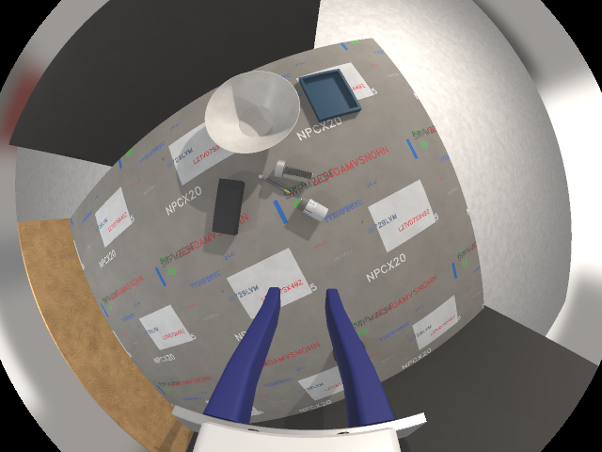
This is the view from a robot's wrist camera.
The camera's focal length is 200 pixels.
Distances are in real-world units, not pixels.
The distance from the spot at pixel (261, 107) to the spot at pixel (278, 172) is 0.181 metres.
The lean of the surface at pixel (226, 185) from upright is 90 deg.
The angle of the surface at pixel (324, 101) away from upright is 90 deg.
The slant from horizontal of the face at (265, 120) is 0 deg.
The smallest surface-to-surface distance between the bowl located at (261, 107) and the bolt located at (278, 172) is 0.039 metres.
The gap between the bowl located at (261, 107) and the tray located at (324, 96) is 0.060 metres.
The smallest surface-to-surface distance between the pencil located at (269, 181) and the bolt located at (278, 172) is 0.014 metres.
